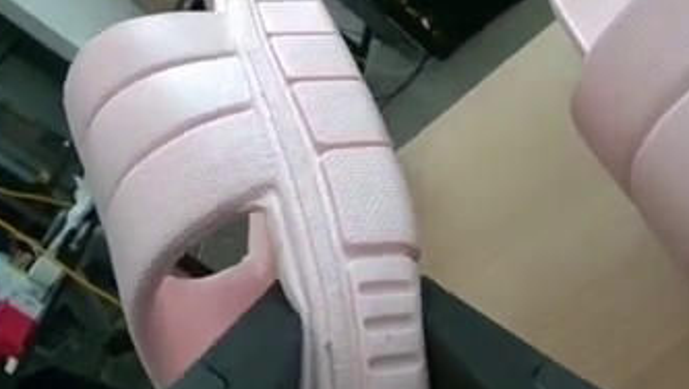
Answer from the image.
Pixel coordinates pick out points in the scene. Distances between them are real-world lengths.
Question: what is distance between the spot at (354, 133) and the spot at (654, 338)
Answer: About 11.3 centimetres

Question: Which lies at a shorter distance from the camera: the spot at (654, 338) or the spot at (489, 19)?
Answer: The spot at (654, 338)

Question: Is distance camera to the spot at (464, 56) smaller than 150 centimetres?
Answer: No

